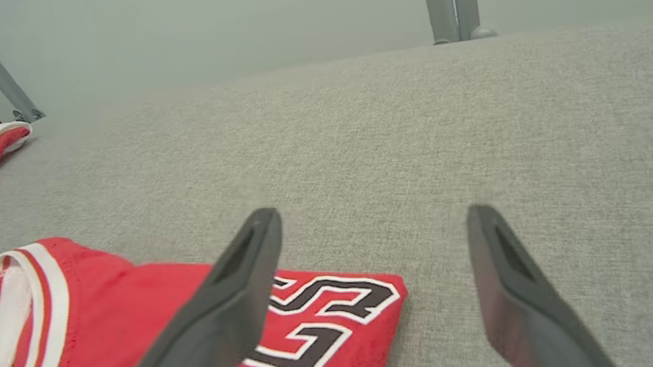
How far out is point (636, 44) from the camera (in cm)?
29.0

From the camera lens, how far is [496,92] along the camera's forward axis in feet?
0.969

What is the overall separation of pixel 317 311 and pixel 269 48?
0.634 metres

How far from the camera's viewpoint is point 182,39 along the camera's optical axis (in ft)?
2.604

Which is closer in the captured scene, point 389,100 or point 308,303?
point 308,303

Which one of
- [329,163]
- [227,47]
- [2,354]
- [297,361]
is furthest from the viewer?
[227,47]

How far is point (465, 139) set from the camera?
0.883 feet

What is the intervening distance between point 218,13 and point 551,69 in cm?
57.5

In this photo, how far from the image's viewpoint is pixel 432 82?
33.3 cm

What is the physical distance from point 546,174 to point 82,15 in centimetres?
86.0

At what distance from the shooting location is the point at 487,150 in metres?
0.256

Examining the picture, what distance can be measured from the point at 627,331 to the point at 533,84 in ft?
0.570

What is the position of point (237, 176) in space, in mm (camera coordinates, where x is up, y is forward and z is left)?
(4, 320, 59)

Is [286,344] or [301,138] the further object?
[301,138]

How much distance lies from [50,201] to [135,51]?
0.539 m

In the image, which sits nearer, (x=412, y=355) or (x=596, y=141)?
(x=412, y=355)

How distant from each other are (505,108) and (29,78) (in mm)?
1043

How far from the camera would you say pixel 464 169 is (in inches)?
9.87

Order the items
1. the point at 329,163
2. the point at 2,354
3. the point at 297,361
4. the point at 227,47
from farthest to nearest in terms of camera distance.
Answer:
the point at 227,47 → the point at 329,163 → the point at 2,354 → the point at 297,361

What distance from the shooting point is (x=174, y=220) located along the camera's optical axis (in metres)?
0.307

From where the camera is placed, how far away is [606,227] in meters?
0.195

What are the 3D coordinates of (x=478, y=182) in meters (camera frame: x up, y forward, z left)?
(0.000, 0.239, -0.080)

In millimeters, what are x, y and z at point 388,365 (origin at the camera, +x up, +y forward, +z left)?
(-73, 185, -25)
